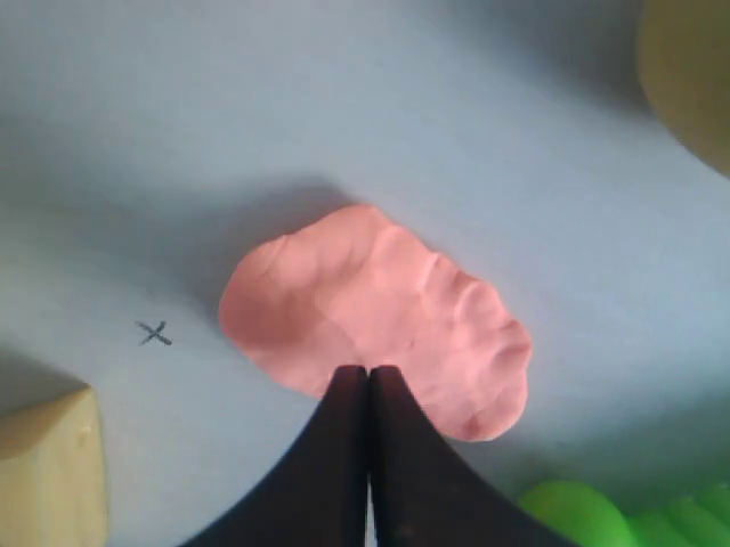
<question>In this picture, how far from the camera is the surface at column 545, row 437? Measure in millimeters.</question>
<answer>160</answer>
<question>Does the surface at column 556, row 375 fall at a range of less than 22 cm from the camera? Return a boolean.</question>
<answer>true</answer>
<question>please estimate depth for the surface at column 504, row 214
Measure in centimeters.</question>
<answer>14.5</answer>
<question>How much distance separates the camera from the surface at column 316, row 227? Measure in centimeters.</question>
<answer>13.8</answer>
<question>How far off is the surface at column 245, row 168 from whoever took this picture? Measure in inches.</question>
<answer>5.6</answer>
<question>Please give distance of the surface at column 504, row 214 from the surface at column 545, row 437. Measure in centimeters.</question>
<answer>6.6</answer>
